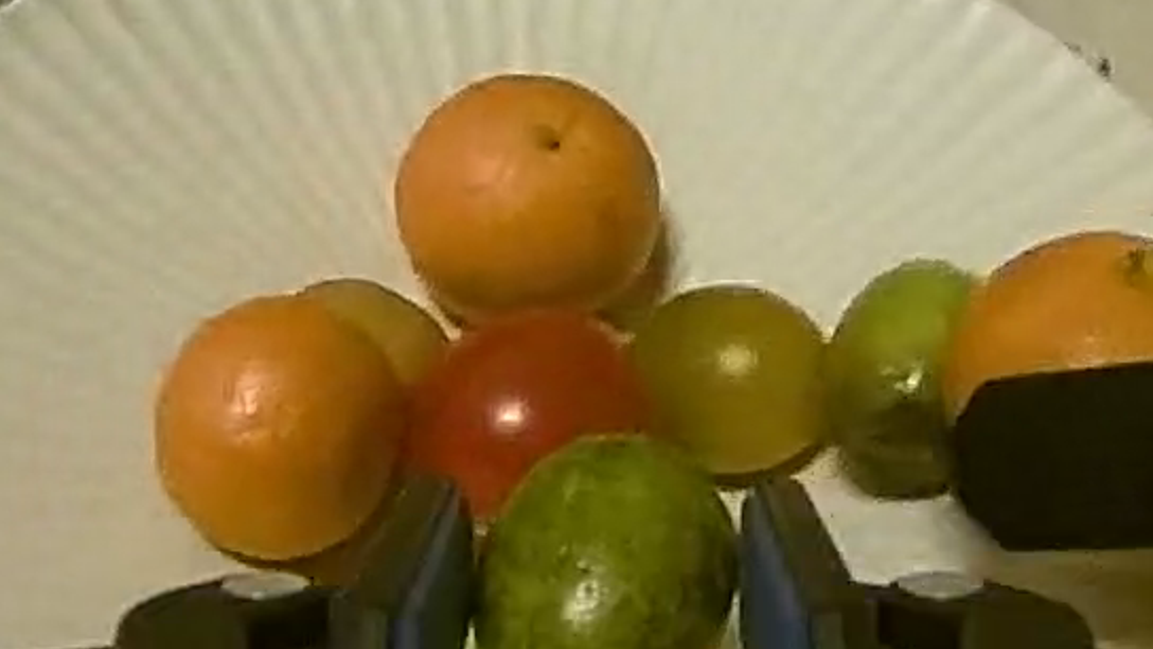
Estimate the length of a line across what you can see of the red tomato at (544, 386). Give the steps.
Actual span ≈ 3.4 cm
Endpoints: (408, 464), (624, 342)
Span in pixels = √((624 − 408)² + (464 − 342)²) = 248 px
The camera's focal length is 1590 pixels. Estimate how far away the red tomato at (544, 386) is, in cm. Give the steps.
Distance from the camera = focal length × actual span / span in pixels = 1590 × 3.4 / 248 = 21.8 cm
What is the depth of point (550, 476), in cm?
16.0
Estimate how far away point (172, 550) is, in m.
0.199
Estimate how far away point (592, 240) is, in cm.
24.1
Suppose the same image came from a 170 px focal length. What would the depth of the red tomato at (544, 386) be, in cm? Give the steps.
Distance from the camera = focal length × actual span / span in pixels = 170 × 3.4 / 248 = 2.3 cm
